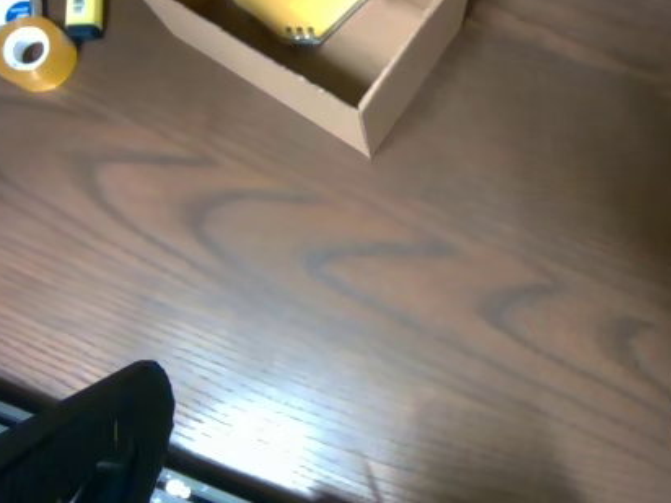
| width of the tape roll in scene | 5.9 cm |
